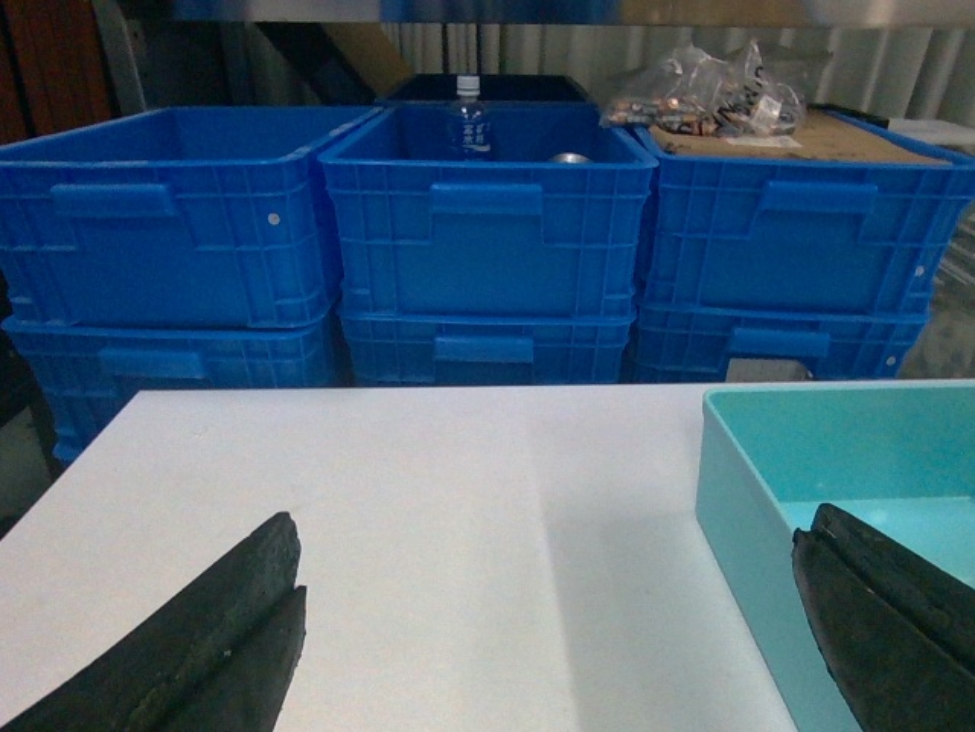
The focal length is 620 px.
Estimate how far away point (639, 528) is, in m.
0.447
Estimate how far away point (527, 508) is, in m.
0.467
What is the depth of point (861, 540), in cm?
9.2
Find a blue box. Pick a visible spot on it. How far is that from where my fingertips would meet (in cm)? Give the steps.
Where the fingertips would meet: at (556, 520), depth ≈ 10.0 cm
Blue box: at (520, 235), depth ≈ 59.2 cm
Ahead = object depth - fingertip depth = 59.2 - 10.0 = 49.2 cm
Right of the fingertips ≈ 0.8 cm
Down from the fingertips ≈ -16.2 cm
Total distance = √(ahead² + right² + down²) = √(49.2² + 0.8² + (-16.2)²) = 51.8 cm
